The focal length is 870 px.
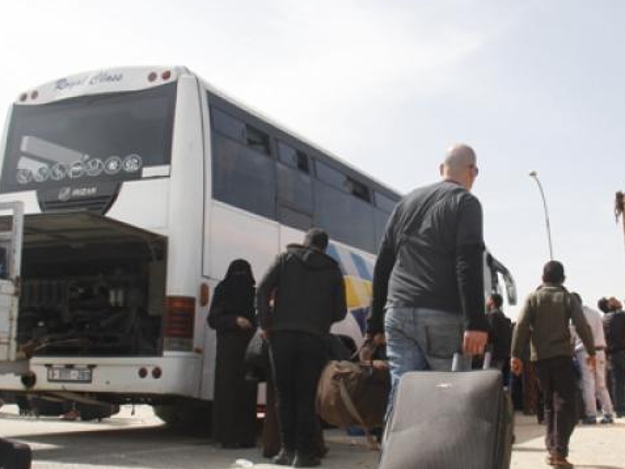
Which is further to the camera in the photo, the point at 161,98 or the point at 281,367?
the point at 161,98

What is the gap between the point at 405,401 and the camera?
3.79 m

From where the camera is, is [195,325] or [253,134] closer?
[195,325]

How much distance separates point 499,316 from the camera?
34.1 feet

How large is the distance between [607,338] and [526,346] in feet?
23.0

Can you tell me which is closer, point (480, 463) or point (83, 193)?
point (480, 463)

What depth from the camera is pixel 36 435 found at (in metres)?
9.05

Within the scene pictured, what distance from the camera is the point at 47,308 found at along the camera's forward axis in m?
9.28

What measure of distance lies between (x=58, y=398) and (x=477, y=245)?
5984mm

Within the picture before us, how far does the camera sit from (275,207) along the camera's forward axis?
981 cm

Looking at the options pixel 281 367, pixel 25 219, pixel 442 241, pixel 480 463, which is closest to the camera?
pixel 480 463

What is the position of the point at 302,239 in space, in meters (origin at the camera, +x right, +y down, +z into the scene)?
(-0.12, 0.06, 10.36)

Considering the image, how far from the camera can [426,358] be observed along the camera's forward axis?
4398 mm

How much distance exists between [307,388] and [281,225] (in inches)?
132

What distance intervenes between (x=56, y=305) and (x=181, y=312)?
6.34 ft

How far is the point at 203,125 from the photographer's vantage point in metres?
8.60

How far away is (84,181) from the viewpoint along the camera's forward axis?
9009mm

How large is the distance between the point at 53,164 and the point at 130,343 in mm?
2124

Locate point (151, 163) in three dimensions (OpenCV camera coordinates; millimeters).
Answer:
(-1535, -681, 8570)

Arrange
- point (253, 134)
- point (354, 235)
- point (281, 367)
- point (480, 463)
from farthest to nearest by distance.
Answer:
point (354, 235), point (253, 134), point (281, 367), point (480, 463)

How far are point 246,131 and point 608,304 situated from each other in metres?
7.47

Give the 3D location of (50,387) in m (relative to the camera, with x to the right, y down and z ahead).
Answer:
(-2.40, 1.41, 8.24)

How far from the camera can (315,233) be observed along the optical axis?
7041mm
